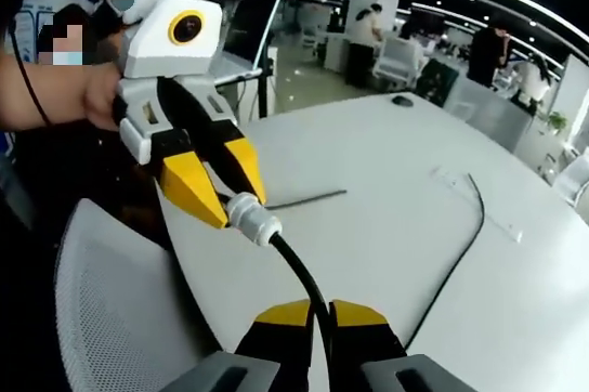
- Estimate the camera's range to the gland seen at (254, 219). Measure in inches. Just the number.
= 4.8
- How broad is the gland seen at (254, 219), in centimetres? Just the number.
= 2.0
